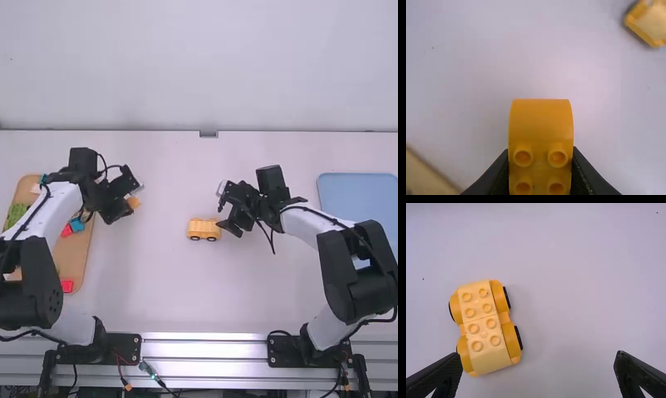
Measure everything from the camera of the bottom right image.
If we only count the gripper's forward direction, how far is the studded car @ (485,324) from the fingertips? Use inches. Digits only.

2.1

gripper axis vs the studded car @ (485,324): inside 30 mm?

No.

